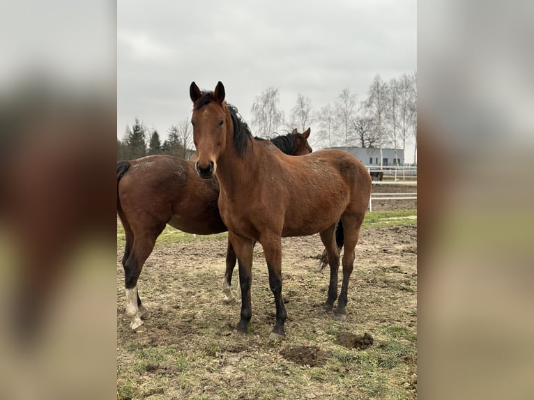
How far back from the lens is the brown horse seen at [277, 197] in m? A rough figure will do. about 3.4 m
